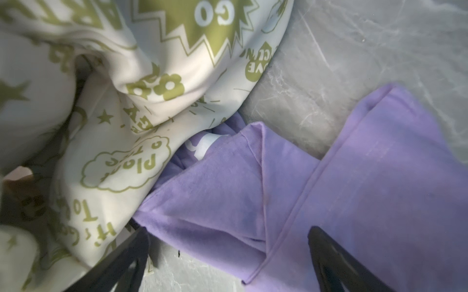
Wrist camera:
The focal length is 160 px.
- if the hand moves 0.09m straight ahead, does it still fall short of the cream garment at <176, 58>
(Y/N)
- N
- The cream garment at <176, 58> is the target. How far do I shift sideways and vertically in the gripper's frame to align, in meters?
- 0.027m left, 0.085m up
